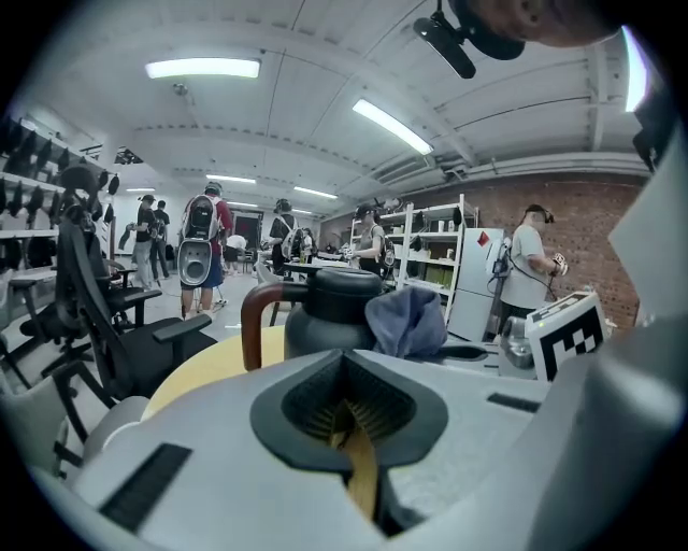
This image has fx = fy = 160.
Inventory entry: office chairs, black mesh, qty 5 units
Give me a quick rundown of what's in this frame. Fisheye view of a busy indoor workspace with white ceiling beams, strip lights and a brick wall on the right. Several people are standing around, some wearing backpacks and headgear, with shelves and office chairs around them. In the foreground there's a round table with a dark kettle-like pot and a crumpled cloth, partly hidden by the pale body of the device.
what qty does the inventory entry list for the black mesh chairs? 5 units
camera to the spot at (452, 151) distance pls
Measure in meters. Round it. About 2.1 metres.
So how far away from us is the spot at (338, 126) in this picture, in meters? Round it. About 2.0 metres.
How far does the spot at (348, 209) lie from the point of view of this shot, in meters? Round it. About 5.2 metres.
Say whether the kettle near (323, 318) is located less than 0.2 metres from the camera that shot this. Yes.
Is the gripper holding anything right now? I can't see it clearly holding anything.
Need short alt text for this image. Fisheye view of a busy workshop from a gripper camera
